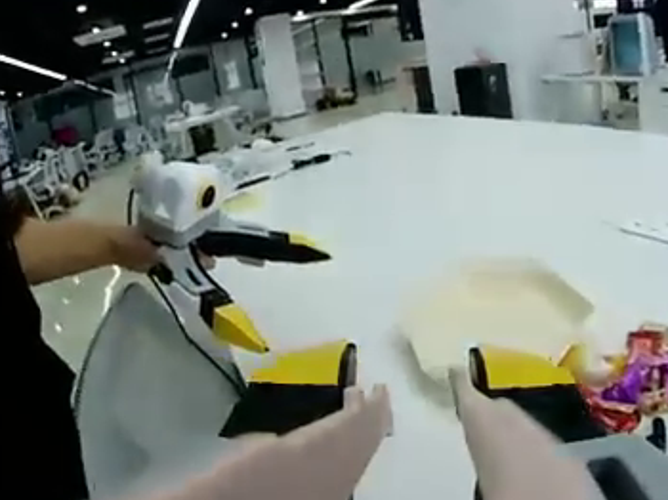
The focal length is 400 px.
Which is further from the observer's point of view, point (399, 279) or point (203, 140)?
point (203, 140)

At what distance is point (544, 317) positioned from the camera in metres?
0.416

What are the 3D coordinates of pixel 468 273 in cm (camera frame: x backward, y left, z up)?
(-50.5, -17.2, -3.4)

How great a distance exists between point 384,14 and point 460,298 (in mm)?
5731

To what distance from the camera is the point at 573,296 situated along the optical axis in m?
0.398

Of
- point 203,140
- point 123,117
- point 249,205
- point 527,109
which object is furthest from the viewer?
point 123,117

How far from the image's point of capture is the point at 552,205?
67.0cm

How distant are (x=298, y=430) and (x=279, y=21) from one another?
19.858 ft

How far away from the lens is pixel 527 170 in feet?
2.825

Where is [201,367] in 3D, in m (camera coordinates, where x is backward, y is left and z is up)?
(-0.457, 0.162, -0.144)

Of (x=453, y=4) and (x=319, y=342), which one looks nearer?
(x=319, y=342)

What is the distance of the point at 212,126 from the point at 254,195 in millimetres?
4473

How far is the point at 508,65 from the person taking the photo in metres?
2.545

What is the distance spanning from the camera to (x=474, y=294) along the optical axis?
49.7cm

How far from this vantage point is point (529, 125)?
1232mm

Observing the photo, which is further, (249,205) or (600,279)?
(249,205)

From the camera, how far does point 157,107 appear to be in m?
5.541

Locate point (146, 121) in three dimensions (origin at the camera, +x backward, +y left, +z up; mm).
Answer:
(-5540, 2965, 1810)

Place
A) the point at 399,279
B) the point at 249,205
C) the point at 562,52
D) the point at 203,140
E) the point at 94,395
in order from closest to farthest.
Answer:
1. the point at 94,395
2. the point at 399,279
3. the point at 249,205
4. the point at 562,52
5. the point at 203,140

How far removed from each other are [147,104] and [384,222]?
19.493ft

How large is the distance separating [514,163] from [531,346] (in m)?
0.672

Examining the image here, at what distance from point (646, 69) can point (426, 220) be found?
2.059 metres

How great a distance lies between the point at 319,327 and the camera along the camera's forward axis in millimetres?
531
